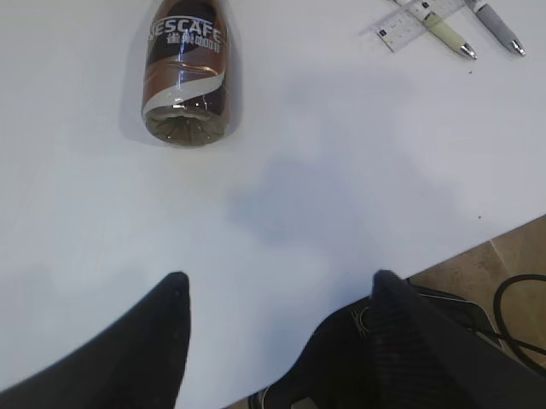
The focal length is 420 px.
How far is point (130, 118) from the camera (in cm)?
31.8
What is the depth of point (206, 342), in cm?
28.5
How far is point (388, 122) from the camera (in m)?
0.340
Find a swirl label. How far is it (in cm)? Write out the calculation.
Position in the image: (185, 72)
Endpoints: (146, 57), (227, 58)
Size in the image = sqrt((227 - 146)^2 + (58 - 57)^2) = 81 px
True size ≈ 5.3 cm
Depth = focal length * true size / size in the image = 420 * 5.3 / 81 = 27.5 cm
